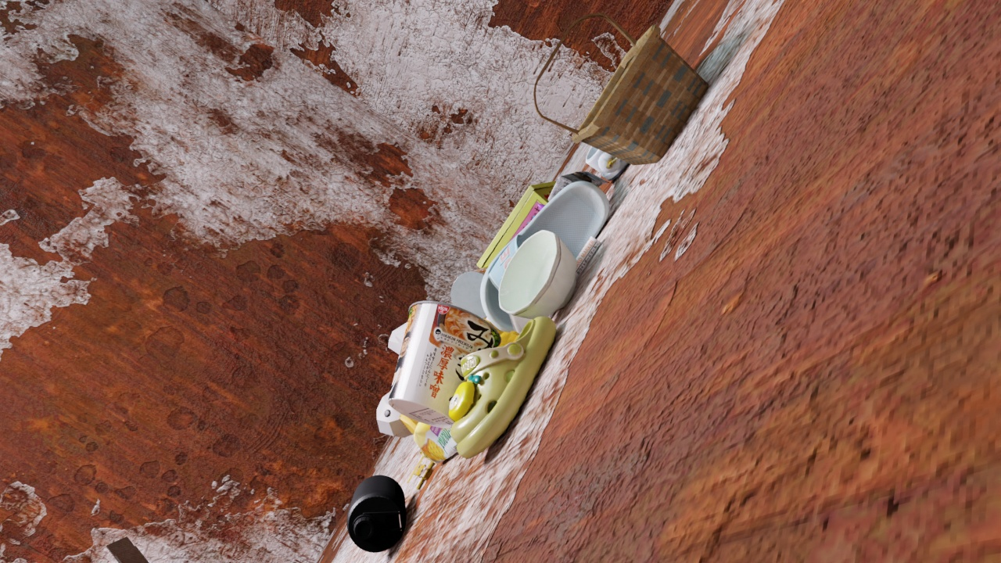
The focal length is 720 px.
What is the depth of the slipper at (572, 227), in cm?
99.8
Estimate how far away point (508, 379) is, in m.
0.771
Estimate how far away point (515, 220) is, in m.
1.465
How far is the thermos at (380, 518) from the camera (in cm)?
108.4
